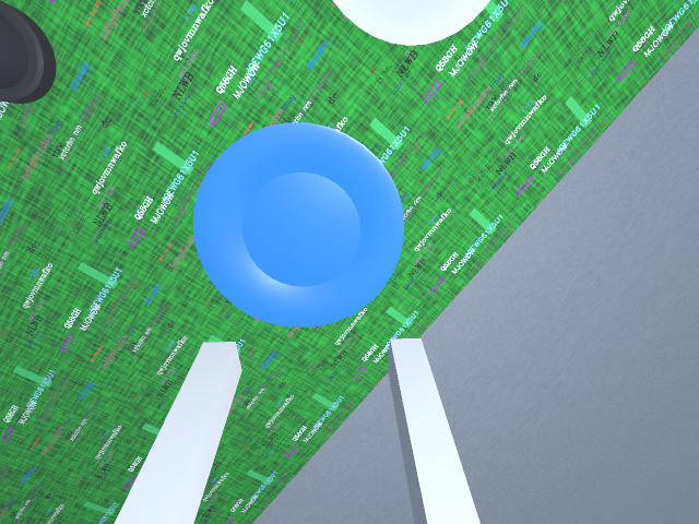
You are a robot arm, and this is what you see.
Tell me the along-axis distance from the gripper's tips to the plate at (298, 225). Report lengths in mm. Something like 286 millimetres.
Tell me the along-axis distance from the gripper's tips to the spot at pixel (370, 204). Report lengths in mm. Something like 294 millimetres.
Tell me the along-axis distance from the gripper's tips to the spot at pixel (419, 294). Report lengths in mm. Something like 283 millimetres.
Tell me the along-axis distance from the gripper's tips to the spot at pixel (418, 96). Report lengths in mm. Something like 334 millimetres.
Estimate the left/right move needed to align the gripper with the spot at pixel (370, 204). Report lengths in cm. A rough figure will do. 5 centimetres right, approximately.
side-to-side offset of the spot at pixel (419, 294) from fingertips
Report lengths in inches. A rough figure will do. 5 inches right.
